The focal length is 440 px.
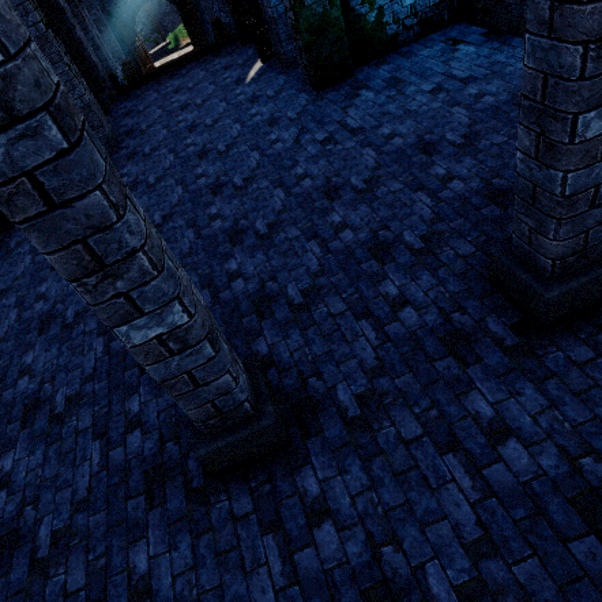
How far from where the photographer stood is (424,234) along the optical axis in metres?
5.13

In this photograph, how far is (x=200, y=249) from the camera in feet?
20.1

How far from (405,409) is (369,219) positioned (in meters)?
2.59

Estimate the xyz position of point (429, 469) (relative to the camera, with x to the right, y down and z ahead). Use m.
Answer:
(0.95, 1.25, 3.50)

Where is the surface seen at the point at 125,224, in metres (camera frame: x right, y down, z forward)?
(-0.91, -0.40, 2.16)

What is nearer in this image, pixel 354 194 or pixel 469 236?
pixel 469 236

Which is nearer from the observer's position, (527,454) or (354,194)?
(527,454)

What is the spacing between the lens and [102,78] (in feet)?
38.7

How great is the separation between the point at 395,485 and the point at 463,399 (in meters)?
0.90

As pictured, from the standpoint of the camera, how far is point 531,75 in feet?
9.11

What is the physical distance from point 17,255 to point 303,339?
20.4 feet

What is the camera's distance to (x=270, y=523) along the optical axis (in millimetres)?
3524

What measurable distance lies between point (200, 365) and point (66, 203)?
1.43 m

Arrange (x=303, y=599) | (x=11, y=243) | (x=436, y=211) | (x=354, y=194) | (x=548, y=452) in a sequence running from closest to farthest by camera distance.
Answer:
(x=303, y=599)
(x=548, y=452)
(x=436, y=211)
(x=354, y=194)
(x=11, y=243)

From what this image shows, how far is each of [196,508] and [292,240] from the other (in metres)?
3.31

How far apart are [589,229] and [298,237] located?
3.18 m

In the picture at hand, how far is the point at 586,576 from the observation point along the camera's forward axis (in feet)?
9.53

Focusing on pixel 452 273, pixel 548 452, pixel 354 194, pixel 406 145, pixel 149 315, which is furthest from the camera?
pixel 406 145

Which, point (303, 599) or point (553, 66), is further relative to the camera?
point (303, 599)

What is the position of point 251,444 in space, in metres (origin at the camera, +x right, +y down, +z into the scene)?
(-0.42, 1.16, 3.63)

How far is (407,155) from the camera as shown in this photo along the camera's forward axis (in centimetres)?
626

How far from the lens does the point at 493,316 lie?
421 centimetres

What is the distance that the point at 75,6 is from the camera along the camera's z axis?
1264cm
